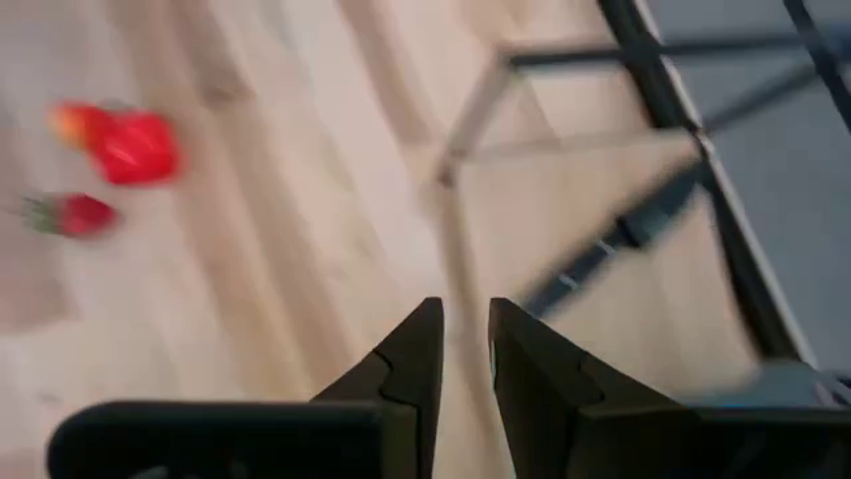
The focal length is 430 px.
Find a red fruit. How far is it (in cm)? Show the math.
Position in the image: (134, 152)
Opposite edges: (126, 114), (140, 183)
Size in pixels = √((140 - 126)² + (183 - 114)²) = 70 px
Actual size ≈ 5.0 cm
Distance = focal length · actual size / size in pixels = 430 · 5.0 / 70 = 30.7 cm
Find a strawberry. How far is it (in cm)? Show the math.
Position in the image: (72, 214)
Opposite edges: (25, 215), (116, 215)
Size in pixels = 116 - 25 = 91 px
Actual size ≈ 6.4 cm
Distance = focal length · actual size / size in pixels = 430 · 6.4 / 91 = 30.2 cm
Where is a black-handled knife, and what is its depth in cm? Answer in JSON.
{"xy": [642, 221], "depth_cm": 31.0}
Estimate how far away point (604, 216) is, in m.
0.32
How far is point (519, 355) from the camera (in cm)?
8.0
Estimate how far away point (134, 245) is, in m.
0.32
